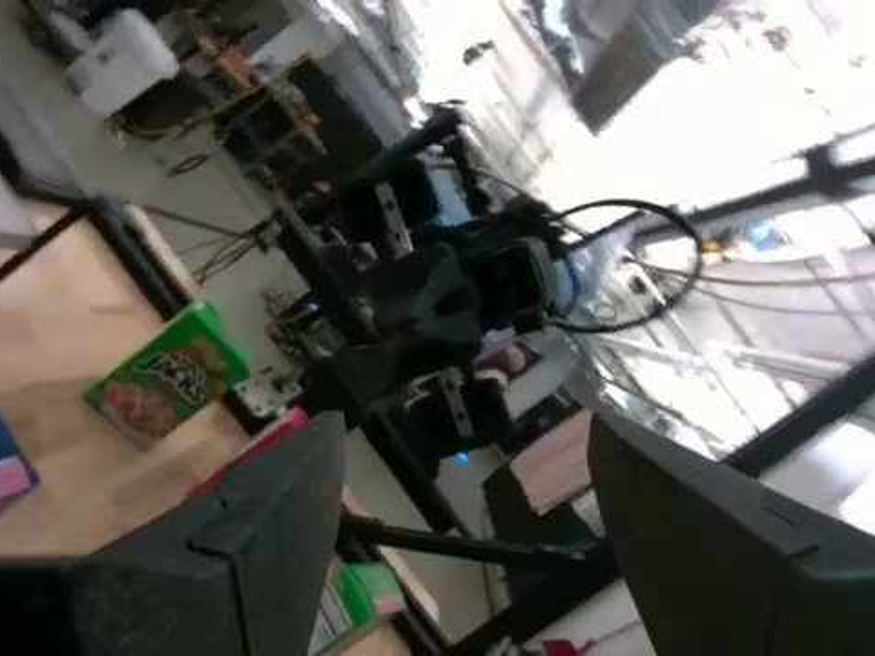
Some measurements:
Do you think the green cereal box near 177,374 is too wide for the gripper fingers if they open to 7 in? (yes/no)
No.
Considering only horizontal position, should the green cereal box near 177,374 be moved right or left to be centred in the frame?
right
